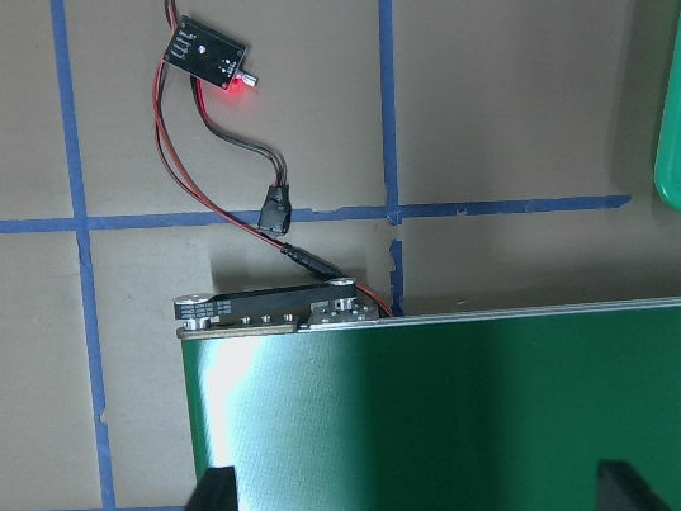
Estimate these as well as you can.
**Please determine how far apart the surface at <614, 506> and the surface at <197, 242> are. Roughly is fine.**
roughly 38 cm

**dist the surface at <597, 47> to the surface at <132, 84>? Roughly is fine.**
roughly 35 cm

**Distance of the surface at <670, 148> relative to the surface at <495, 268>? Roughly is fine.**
roughly 15 cm

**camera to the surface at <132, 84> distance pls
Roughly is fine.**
roughly 45 cm

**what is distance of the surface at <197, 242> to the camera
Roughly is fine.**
roughly 46 cm

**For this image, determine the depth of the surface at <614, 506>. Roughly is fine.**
roughly 13 cm

